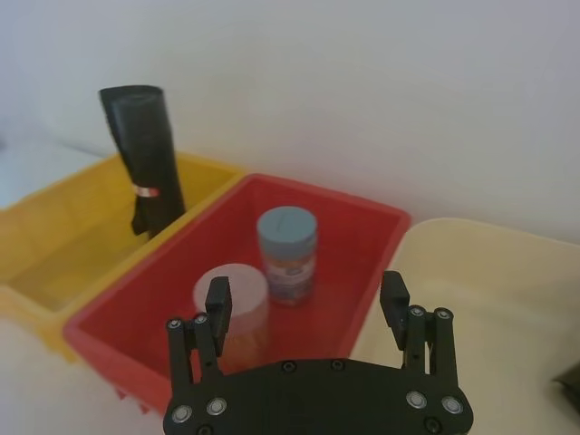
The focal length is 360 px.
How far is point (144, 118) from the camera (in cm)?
30.0
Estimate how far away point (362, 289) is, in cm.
34.1
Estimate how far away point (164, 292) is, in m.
0.30
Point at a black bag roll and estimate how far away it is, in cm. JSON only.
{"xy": [136, 112], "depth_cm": 29.3}
